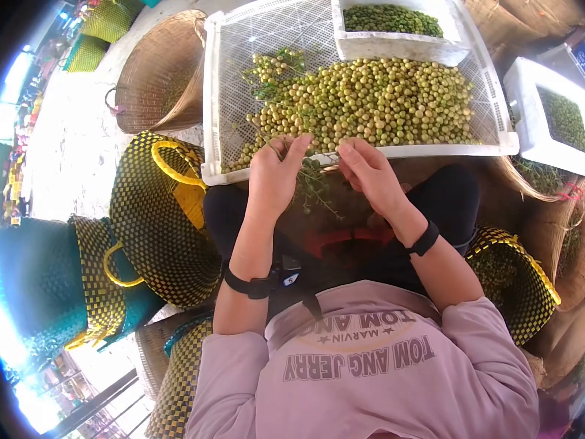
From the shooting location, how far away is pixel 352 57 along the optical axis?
442 millimetres

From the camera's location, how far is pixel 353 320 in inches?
10.21

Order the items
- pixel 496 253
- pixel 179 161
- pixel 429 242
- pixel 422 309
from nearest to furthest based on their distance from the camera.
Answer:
pixel 429 242 < pixel 422 309 < pixel 496 253 < pixel 179 161

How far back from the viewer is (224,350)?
26.5 centimetres

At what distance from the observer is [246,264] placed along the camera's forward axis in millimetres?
289

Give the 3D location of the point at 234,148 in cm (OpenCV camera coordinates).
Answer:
(-15.5, -18.8, 56.1)

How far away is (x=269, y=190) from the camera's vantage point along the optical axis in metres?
0.27

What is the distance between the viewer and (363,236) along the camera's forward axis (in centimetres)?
81.3

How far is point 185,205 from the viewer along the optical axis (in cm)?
115.1

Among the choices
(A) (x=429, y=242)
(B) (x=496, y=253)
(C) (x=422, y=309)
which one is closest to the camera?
(A) (x=429, y=242)

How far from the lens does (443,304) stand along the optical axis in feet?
0.93

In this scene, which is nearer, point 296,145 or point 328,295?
point 296,145

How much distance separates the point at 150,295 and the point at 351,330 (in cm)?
99.5

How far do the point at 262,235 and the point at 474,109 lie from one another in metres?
0.60

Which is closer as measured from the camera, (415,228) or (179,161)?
(415,228)

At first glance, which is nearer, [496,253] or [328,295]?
[328,295]

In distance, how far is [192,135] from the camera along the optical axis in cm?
115.2

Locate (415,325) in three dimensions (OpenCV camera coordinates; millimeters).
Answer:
(141, 124, 213)

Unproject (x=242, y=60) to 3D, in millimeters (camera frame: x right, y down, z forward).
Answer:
(-160, -467, 530)

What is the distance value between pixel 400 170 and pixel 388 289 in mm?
711

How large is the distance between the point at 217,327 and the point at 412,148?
0.52 metres

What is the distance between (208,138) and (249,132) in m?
0.11

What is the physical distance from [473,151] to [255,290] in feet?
1.78
